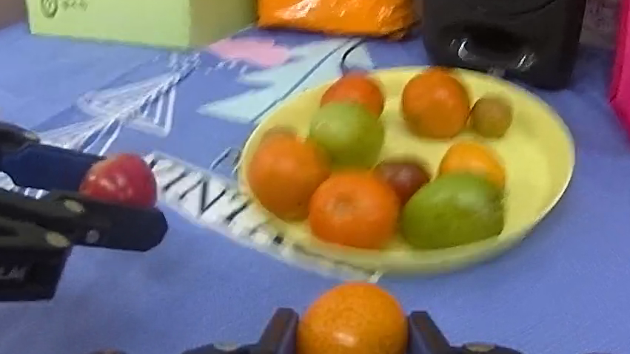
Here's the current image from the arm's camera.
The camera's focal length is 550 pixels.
whats closer to the camera the small orange @ [436, 103] or the green fruit @ [460, 207]
a. the small orange b. the green fruit
Answer: b. the green fruit
how long is the thing, the green fruit @ [460, 207]
a. 0.046 meters b. 0.100 meters c. 0.481 meters d. 0.220 meters
Answer: a. 0.046 meters
More than 0.017 meters wide: is that true of the green fruit @ [460, 207]?
a. No b. Yes
Answer: b. Yes
Measure the width of the small orange @ [436, 103] from the image.
a. 0.069 meters b. 0.116 meters c. 0.041 meters d. 0.025 meters
Answer: c. 0.041 meters
what depth is the yellow plate at
a. 0.310 meters b. 0.078 meters c. 0.039 meters d. 0.155 meters
Answer: a. 0.310 meters
